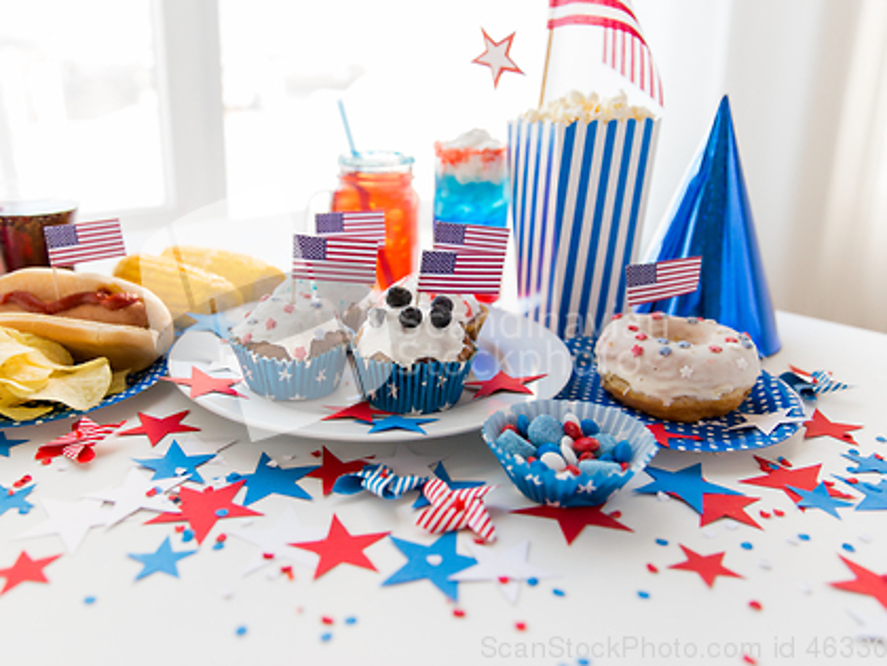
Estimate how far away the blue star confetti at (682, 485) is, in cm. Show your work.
Edges: (635, 490), (741, 494)
Real span ~ 6.0 cm
Span in the image = sqrt((741 - 635)**2 + (494 - 490)**2) = 106 px
Focal length ~ 980 px
Depth = focal length * real span / span in the image = 980 * 6.0 / 106 = 55.5 cm
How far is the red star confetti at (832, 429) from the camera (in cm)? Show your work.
Edges: (804, 426), (857, 442)
Real span ~ 3.5 cm
Span in the image = sqrt((857 - 804)**2 + (442 - 426)**2) = 55 px
Depth = focal length * real span / span in the image = 980 * 3.5 / 55 = 62.4 cm
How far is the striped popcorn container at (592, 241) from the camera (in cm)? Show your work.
Edges: (579, 120), (579, 336)
Real span ~ 16.1 cm
Span in the image = 336 - 120 = 216 px
Depth = focal length * real span / span in the image = 980 * 16.1 / 216 = 73.0 cm
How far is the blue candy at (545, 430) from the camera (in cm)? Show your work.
Edges: (526, 431), (563, 431)
Real span ~ 2.1 cm
Span in the image = 563 - 526 = 37 px
Depth = focal length * real span / span in the image = 980 * 2.1 / 37 = 55.6 cm
